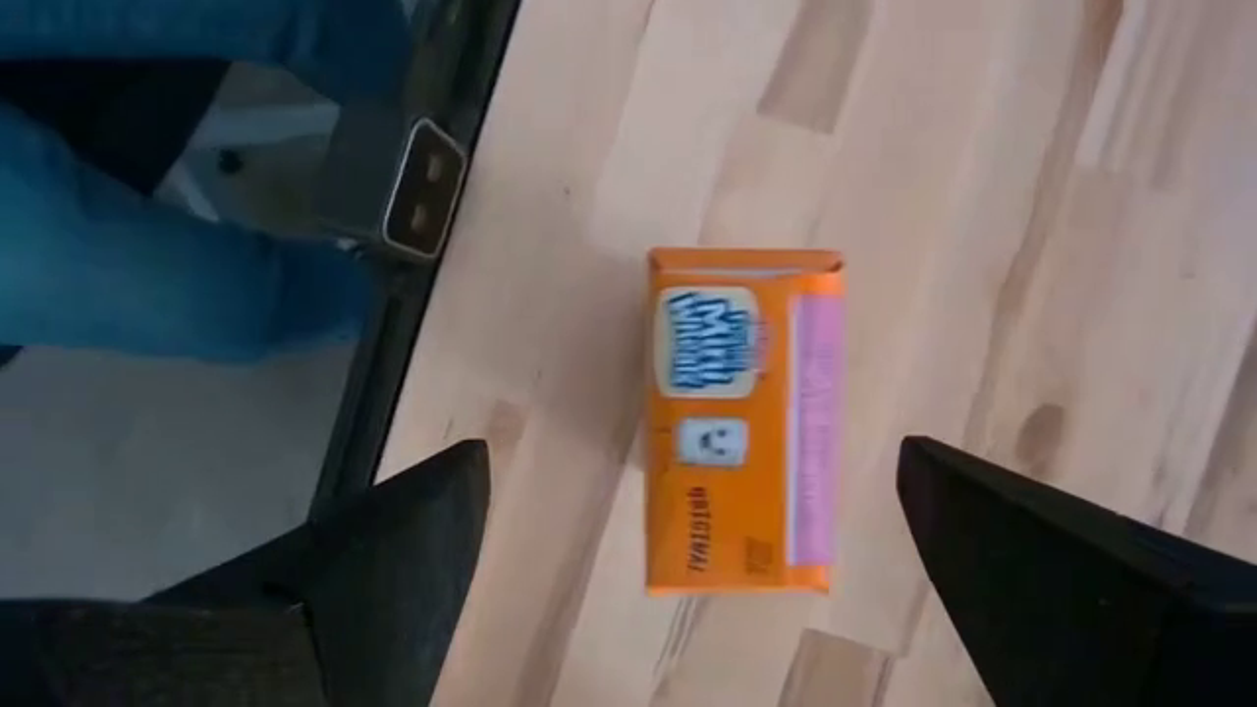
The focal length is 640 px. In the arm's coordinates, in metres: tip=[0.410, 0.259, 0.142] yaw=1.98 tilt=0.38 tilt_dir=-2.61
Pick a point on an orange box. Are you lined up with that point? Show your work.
Orange box: at (743, 417)
Where the gripper would land: (699, 449)
Gap right in the image ≈ 0.008 m
Gap up in the image ≈ 0.006 m
Image right, in the arm's axes = (cos(yaw), sin(yaw)) = (cos(1.98), sin(1.98)) = (-0.398, 0.917)
Image up, in the arm's axes = (-sin(yaw), cos(yaw)) = (-0.917, -0.398)
Move = gap right × image right + gap up × image up = 0.008 × (-0.398, 0.917) + 0.006 × (-0.917, -0.398) = (-0.009, 0.005) m
New position = tip + move = (0.410, 0.259) + (-0.009, 0.005) = (0.401, 0.264) m
Length of the move = √((-0.009)² + 0.005²) = 0.010 m
Lined up (within 0.02 m)? 0.010 < 0.02, so yes
